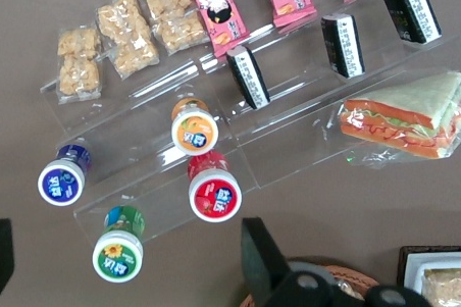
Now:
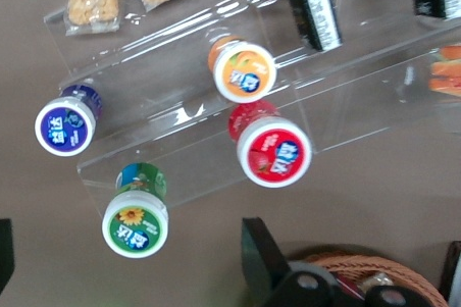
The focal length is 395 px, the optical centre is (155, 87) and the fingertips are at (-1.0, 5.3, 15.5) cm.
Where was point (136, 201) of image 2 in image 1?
[117, 239]
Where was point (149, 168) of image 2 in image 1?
[129, 210]
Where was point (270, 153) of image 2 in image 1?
[211, 197]
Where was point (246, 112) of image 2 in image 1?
[198, 163]
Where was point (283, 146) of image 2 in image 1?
[219, 191]
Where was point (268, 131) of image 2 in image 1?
[207, 181]
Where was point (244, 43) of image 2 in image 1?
[193, 109]
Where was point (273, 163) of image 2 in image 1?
[214, 204]
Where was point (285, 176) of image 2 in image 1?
[224, 213]
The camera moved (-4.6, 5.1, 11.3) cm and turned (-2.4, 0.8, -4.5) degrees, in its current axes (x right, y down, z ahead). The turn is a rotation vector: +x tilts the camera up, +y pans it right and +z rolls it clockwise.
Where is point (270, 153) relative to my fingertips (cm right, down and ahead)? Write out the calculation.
In image 1: (211, 197)
Lens distortion: small
With the camera's turn undone = (211, 197) rotated by (2.4, -0.8, 4.5) degrees = (197, 183)
Shift in x = 197 - 270 = -73 px
Pixels from centre = 197 - 155 = 42 px
Depth = (focal length × move right - pixels from centre × move ahead) / shift = (395 × (-4.6) - 42 × 11.3) / (-73) = (-1817 - 474.6) / (-73) = -2291.6 / (-73) = 31.4 cm
Right of the camera = (x - centre x) × depth / focal length = (270 - 155) × 31.4 / 395 = 9.1 cm
Down from the camera = (y - centre y) × depth / focal length = (153 - 87) × 31.4 / 395 = 5.2 cm
Offset = (right, down, depth) - fingertips = (9.1, 5.2, 31.4) - (-1.0, 5.3, 15.5) = (10.1, -0.1, 15.9) cm
Would closing now pinch that exact spot? no
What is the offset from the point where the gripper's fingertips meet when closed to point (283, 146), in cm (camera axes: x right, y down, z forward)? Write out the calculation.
In image 1: (219, 191)
Lens distortion: small
With the camera's turn undone = (219, 191) rotated by (2.4, -0.8, 4.5) degrees = (205, 178)
Shift in x = 205 - 283 = -78 px
Pixels from centre = 205 - 155 = 50 px
Depth = (focal length × move right - pixels from centre × move ahead) / shift = (395 × (-4.6) - 50 × 11.3) / (-78) = (-1817 - 565) / (-78) = -2382 / (-78) = 30.5 cm
Right of the camera = (x - centre x) × depth / focal length = (283 - 155) × 30.5 / 395 = 9.9 cm
Down from the camera = (y - centre y) × depth / focal length = (146 - 87) × 30.5 / 395 = 4.6 cm
Offset = (right, down, depth) - fingertips = (9.9, 4.6, 30.5) - (-1.0, 5.3, 15.5) = (10.9, -0.7, 15.0) cm
Would closing now pinch that exact spot? no
